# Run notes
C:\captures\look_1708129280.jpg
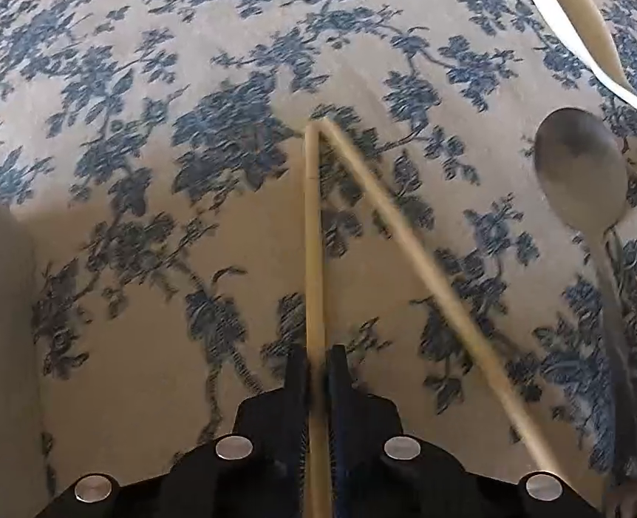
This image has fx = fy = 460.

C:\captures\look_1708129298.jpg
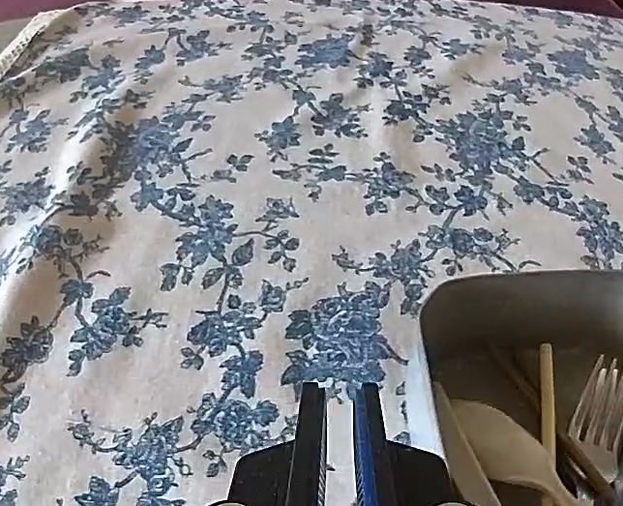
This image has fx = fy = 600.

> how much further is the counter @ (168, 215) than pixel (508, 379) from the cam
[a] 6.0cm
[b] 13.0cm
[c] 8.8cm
[c]
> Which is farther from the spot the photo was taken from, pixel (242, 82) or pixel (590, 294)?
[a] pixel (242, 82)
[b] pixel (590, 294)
[a]
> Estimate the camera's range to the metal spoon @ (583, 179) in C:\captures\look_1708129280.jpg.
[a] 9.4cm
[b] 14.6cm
[b]
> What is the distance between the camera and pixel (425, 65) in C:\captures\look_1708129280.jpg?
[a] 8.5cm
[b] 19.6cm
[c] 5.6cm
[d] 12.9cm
[b]
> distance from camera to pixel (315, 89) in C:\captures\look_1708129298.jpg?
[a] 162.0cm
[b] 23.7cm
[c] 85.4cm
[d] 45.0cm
[d]
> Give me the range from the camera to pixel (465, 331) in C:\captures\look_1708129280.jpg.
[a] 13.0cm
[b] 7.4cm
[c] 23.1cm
[a]
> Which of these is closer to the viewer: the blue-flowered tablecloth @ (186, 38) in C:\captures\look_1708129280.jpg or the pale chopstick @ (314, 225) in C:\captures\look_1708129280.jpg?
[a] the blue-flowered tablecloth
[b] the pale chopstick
[b]
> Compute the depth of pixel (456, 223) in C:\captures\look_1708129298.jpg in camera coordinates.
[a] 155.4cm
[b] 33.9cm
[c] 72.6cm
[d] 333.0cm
[b]
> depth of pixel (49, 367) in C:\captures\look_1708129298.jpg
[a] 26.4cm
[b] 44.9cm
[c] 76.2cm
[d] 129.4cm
[a]
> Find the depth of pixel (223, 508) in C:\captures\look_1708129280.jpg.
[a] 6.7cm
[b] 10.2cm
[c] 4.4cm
[a]
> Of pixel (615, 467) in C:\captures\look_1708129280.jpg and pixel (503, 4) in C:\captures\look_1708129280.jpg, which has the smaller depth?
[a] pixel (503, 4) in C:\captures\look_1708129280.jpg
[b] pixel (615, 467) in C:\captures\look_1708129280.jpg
[b]
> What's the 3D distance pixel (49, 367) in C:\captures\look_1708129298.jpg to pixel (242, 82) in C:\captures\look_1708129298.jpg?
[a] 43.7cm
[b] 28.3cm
[b]
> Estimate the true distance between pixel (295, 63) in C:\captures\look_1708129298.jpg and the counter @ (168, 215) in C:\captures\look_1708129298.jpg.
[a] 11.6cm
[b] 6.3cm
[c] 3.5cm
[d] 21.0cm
[d]
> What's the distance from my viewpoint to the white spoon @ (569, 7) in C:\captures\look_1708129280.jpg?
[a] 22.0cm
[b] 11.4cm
[b]
